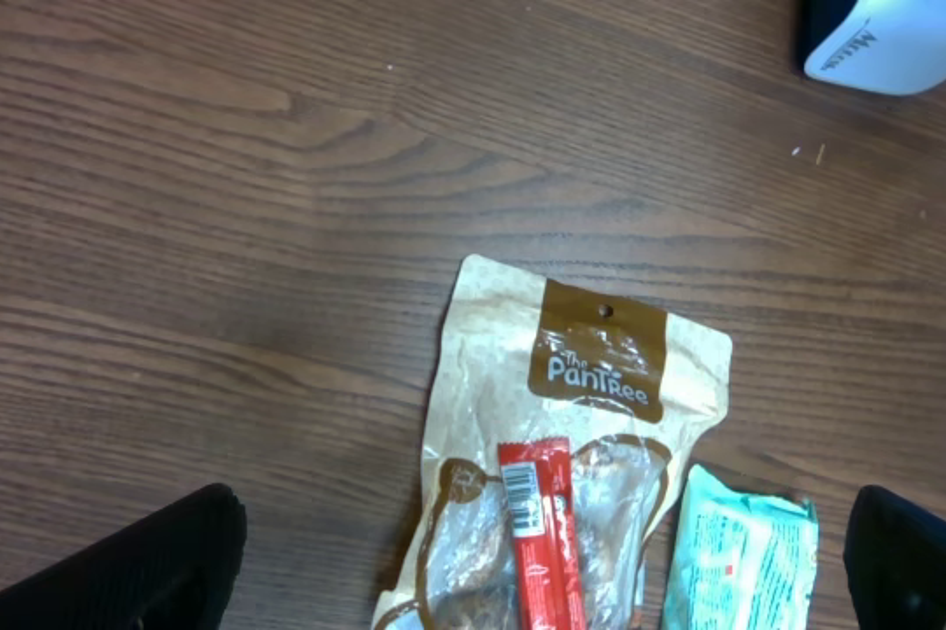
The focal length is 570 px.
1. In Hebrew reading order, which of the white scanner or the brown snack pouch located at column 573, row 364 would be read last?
the brown snack pouch
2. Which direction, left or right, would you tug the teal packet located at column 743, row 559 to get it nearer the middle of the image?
left
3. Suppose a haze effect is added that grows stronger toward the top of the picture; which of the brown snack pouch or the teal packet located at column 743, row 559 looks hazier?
the brown snack pouch
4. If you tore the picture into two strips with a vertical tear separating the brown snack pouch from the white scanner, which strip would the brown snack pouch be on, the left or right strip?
left
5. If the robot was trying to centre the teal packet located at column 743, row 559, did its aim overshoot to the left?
yes
